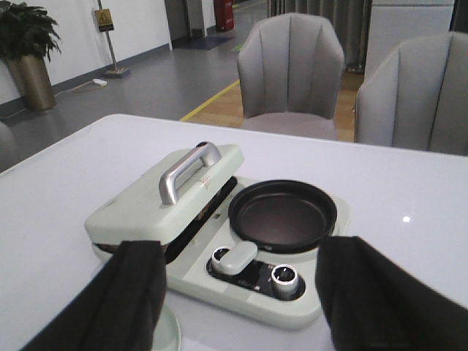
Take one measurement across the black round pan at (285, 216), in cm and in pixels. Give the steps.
Physical span ~ 15.8 cm
Edges: (229, 216), (336, 216)
Span in pixels = 336 - 229 = 107 px
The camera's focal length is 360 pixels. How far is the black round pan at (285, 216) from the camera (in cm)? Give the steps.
Depth = focal length * physical span / span in pixels = 360 * 15.8 / 107 = 53.2 cm
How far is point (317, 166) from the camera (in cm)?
79.1
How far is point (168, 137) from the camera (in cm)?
98.1
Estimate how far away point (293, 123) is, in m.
1.701
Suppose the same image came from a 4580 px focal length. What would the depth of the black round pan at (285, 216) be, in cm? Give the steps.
Depth = focal length * physical span / span in pixels = 4580 * 15.8 / 107 = 676.3 cm
